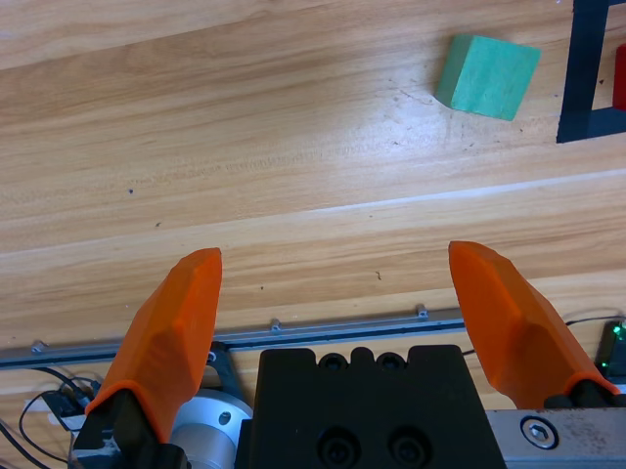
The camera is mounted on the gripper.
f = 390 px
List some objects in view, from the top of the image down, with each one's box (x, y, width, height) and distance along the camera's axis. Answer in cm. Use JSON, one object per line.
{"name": "black tape", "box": [557, 0, 69, 143], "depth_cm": 26.6}
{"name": "green wooden cube", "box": [435, 34, 106, 86], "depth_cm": 21.9}
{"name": "metal rail", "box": [0, 305, 465, 65], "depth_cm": 34.2}
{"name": "metal rail", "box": [486, 407, 140, 62], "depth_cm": 6.7}

